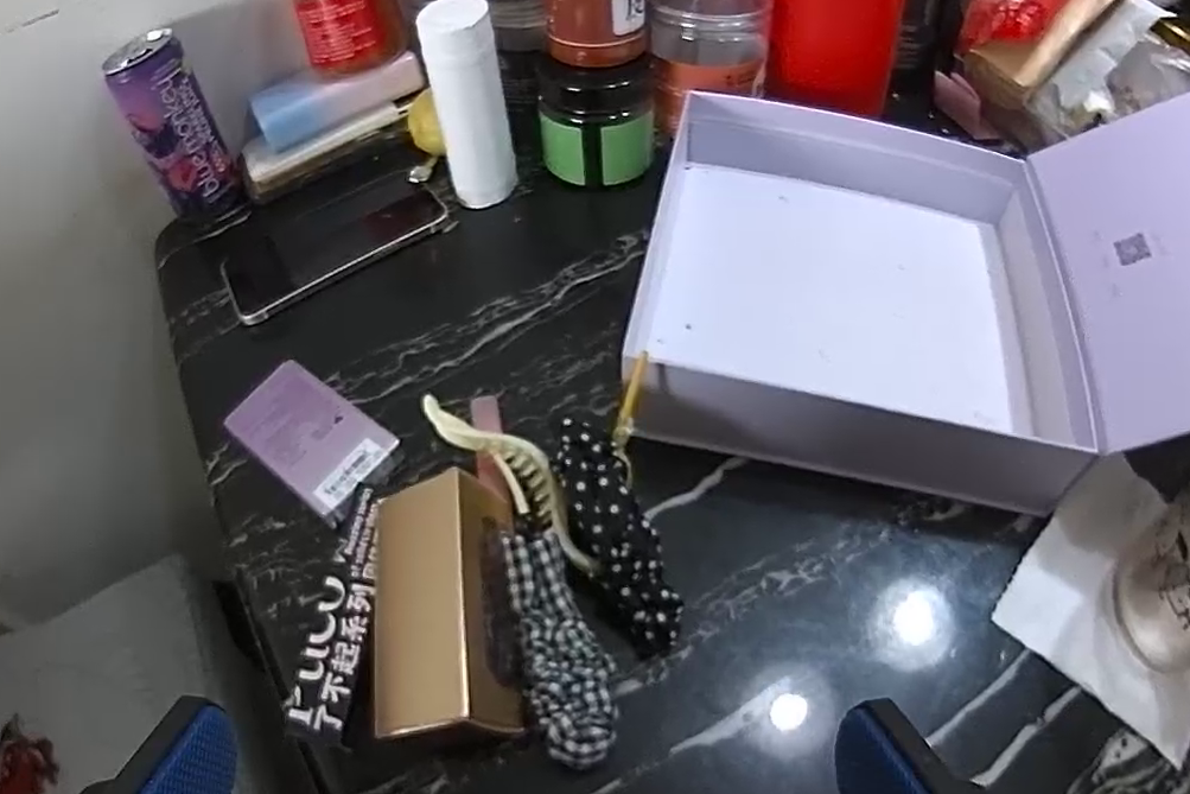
Q1. Which has the larger distance to the camera, the red canister @ <823, 8> or the gold box @ <434, 613>? Answer in a sentence.
A1. Measured from the camera, the farther of the red canister @ <823, 8> and the gold box @ <434, 613> is the red canister.

Q2. Which has the larger distance to the camera, the black PUCO strip @ <331, 636> or the purple can @ <167, 121>? Answer in a sentence.
A2. Measured from the camera, the farther of the black PUCO strip @ <331, 636> and the purple can @ <167, 121> is the purple can.

Q3. Which has the larger distance to the camera, the white tube @ <466, 97> or the phone @ <331, 247>? Answer in a sentence.
A3. Measured from the camera, the farther of the white tube @ <466, 97> and the phone @ <331, 247> is the phone.

Q4. Grasp planning: width of the small purple box @ <312, 434>? Answer in a sentence.
A4. The small purple box @ <312, 434> measures 2.1 inches across.

Q5. how far apart the phone @ <331, 247> and the black PUCO strip @ <331, 636>
Answer in a sentence.
A5. The Euclidean distance from the phone @ <331, 247> to the black PUCO strip @ <331, 636> measures 10.0 inches.

Q6. distance the white tube @ <466, 97> and the purple can @ <167, 121>
Answer in a sentence.
A6. A string stretched from the white tube @ <466, 97> to the purple can @ <167, 121> would measure 8.0 inches.

